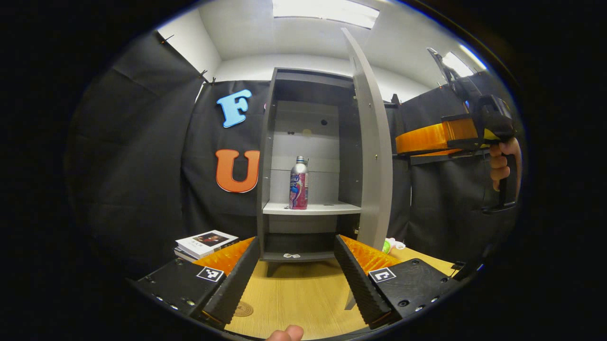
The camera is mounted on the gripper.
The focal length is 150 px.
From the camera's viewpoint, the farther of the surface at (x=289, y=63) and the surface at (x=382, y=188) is the surface at (x=289, y=63).
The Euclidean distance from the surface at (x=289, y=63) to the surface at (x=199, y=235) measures 170.8 centimeters.
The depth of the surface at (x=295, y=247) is 52.9 centimeters.
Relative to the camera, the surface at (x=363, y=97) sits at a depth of 43.1 centimeters.
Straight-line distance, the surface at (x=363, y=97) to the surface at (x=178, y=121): 100.4 centimeters.
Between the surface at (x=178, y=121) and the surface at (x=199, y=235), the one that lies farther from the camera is the surface at (x=178, y=121).
